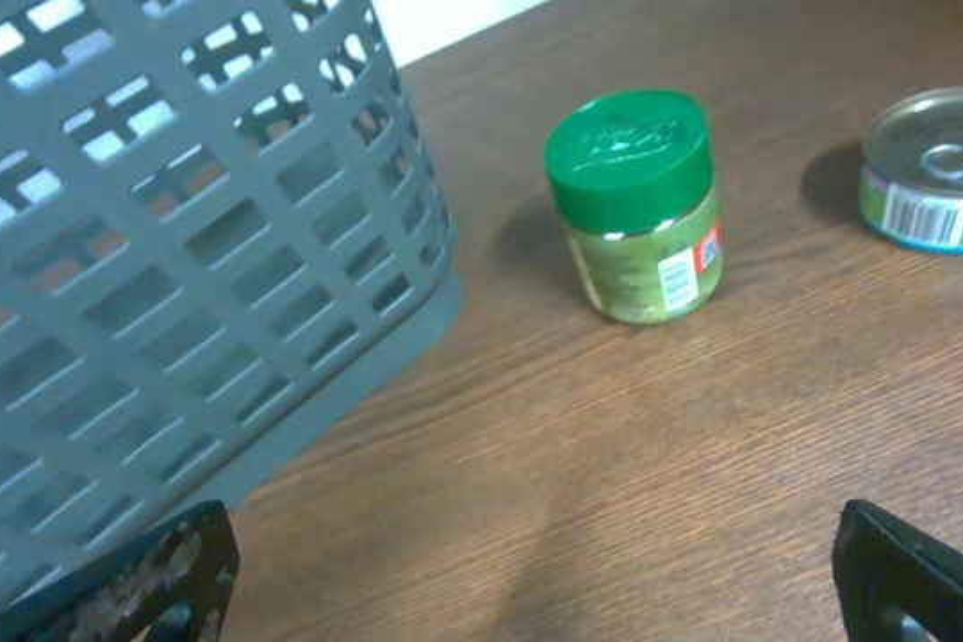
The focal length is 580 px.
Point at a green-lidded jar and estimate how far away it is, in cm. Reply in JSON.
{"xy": [628, 161], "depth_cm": 22.1}
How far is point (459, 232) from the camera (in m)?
0.36
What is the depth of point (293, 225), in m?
0.22
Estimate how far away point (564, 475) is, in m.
0.24
